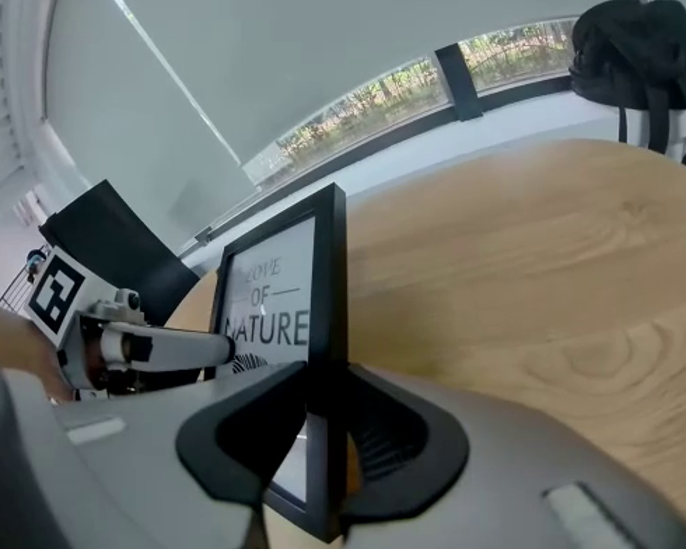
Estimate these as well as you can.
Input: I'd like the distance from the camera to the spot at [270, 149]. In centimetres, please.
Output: 68.4 centimetres
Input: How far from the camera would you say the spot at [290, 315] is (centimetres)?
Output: 12.4 centimetres
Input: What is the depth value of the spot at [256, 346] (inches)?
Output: 5.2 inches
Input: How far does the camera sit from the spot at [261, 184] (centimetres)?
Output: 84.5 centimetres
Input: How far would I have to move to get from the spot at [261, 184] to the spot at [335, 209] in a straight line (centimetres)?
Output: 88.1 centimetres
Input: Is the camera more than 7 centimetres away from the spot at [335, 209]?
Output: yes
